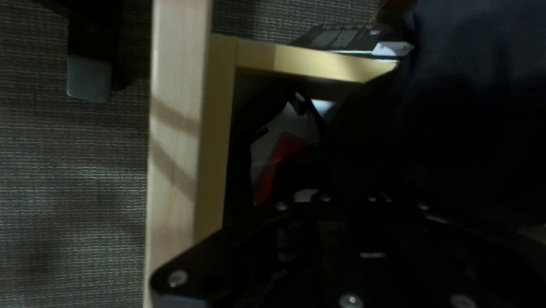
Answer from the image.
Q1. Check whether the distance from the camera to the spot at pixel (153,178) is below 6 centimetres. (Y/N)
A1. N

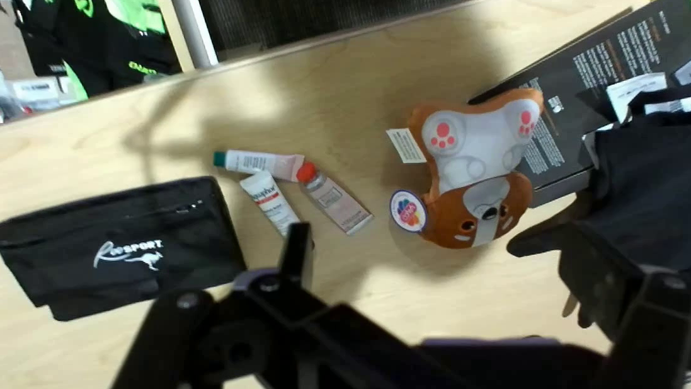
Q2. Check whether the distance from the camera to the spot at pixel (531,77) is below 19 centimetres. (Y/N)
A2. N

